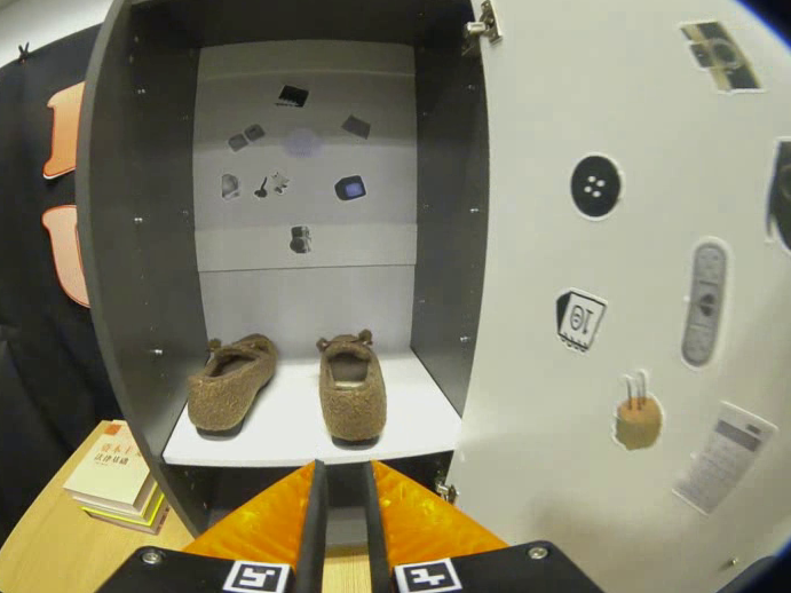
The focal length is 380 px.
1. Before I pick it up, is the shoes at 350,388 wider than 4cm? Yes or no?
Yes.
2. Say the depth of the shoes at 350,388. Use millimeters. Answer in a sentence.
From where the picture was taken, the shoes at 350,388 is about 397mm away.
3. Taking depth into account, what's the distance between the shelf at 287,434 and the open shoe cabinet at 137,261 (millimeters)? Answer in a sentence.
The Euclidean distance from the shelf at 287,434 to the open shoe cabinet at 137,261 measures 290mm.
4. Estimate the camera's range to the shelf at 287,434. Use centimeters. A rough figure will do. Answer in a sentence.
The shelf at 287,434 lies at roughly 43cm from the camera.
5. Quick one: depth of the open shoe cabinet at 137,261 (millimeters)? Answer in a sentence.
Looking through the camera, the open shoe cabinet at 137,261 is about 373mm away.
